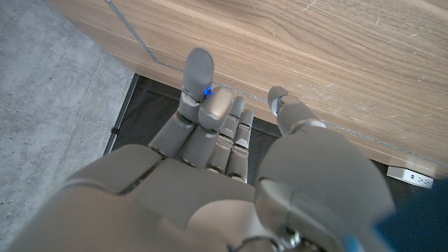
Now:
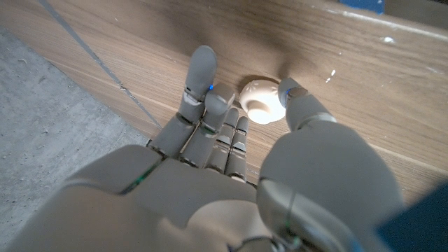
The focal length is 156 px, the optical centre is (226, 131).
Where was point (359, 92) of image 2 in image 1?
out of view
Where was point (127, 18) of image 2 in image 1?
out of view
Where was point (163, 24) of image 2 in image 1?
out of view
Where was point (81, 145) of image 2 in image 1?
[53, 73]
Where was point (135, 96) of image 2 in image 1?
out of view
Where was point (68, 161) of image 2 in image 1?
[43, 91]
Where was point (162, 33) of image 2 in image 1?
out of view
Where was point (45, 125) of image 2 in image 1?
out of view
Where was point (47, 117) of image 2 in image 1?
out of view
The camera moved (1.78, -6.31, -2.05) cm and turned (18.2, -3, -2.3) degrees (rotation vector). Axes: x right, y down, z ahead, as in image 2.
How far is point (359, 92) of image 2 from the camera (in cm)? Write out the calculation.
Match in image 1: out of view, so can't triangulate
Depth by eye ≈ 12.2 cm
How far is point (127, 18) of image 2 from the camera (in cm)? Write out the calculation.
Match in image 1: out of view, so can't triangulate
Depth by eye ≈ 14.9 cm
